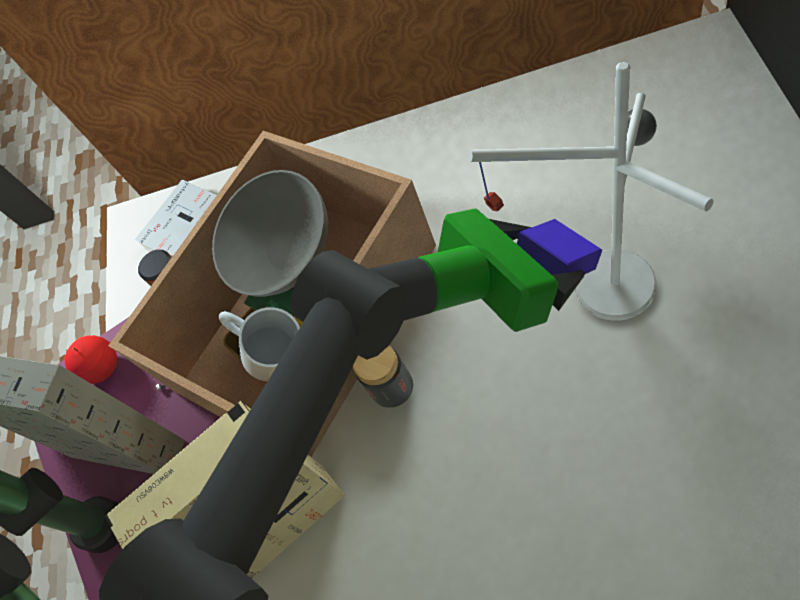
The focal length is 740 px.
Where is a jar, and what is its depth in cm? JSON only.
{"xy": [385, 378], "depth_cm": 94.3}
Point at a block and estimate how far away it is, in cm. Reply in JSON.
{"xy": [559, 248], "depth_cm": 69.4}
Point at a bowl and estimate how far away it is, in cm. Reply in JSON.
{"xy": [269, 233], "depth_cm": 105.2}
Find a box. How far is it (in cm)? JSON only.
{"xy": [80, 418], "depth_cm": 86.7}
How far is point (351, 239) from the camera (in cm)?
117.0
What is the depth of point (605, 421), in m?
0.949
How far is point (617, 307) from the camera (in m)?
1.002
